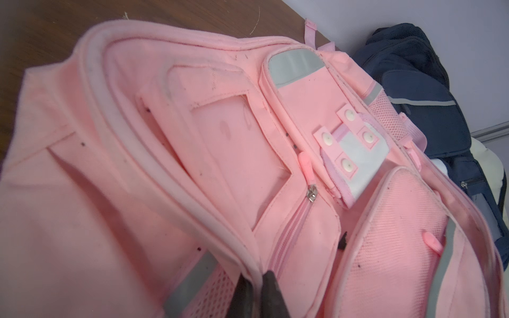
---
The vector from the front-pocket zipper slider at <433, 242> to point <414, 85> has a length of 270 millimetres.
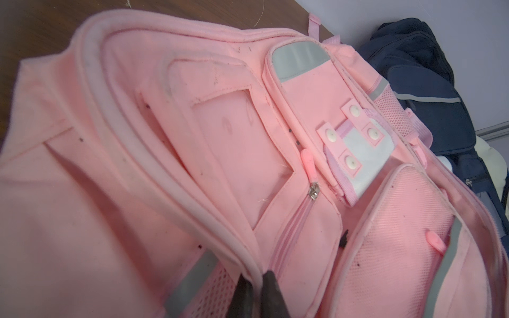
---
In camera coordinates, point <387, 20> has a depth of 360 millimetres.
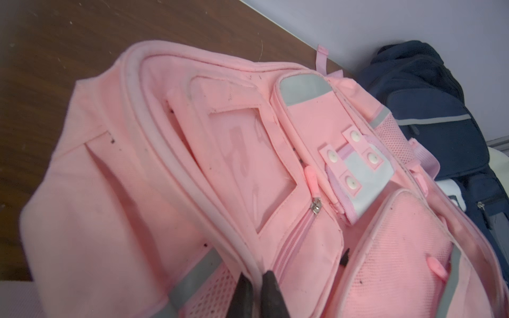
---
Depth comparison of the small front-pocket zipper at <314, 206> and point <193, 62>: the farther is the small front-pocket zipper at <314, 206>.
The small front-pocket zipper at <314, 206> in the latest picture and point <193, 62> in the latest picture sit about 149 millimetres from each other.
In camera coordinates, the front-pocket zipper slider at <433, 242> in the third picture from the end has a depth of 178 millimetres.
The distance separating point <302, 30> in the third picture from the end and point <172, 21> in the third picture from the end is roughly 261 millimetres.
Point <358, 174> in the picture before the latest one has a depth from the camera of 178 millimetres.
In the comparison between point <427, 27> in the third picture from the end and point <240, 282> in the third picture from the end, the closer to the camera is point <240, 282> in the third picture from the end.
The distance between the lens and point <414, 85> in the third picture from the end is 318 millimetres.
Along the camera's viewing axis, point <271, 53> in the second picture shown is 183 millimetres out.
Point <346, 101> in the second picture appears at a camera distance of 215 millimetres.
